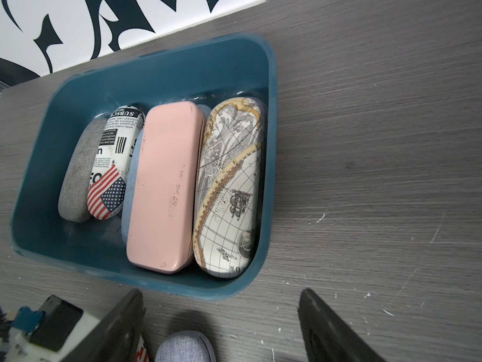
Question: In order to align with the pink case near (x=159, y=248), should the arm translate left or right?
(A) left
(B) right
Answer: A

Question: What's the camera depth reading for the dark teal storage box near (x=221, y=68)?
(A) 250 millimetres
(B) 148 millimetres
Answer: A

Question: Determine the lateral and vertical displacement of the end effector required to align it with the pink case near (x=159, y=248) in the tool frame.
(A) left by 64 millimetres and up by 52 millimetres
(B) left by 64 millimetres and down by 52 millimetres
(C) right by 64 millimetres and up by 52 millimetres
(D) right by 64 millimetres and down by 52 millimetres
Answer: B

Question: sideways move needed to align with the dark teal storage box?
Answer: Left by 6 millimetres

